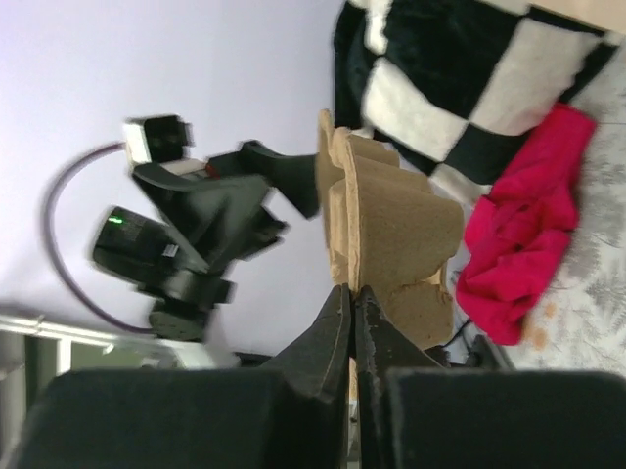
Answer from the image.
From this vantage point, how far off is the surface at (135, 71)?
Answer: That's 30.0 inches.
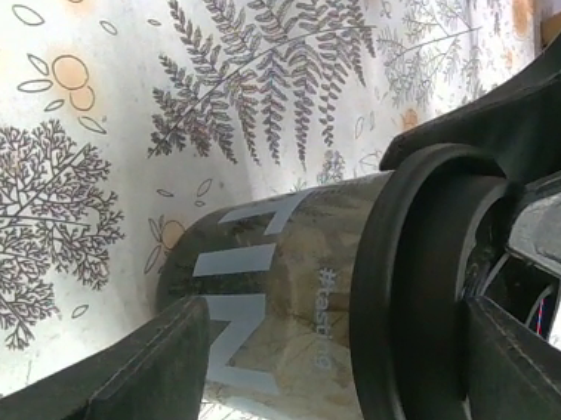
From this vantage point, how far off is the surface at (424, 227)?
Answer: That's 5.7 inches.
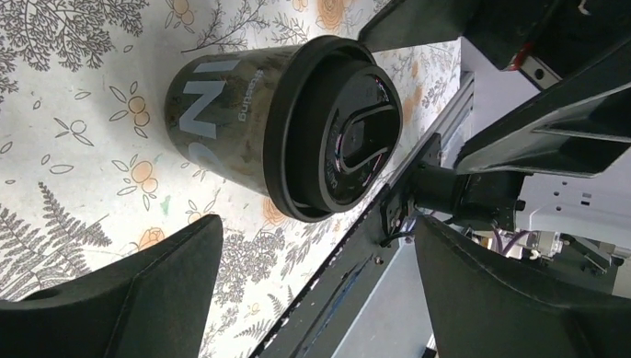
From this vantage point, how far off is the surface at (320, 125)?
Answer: That's 6.2 inches.
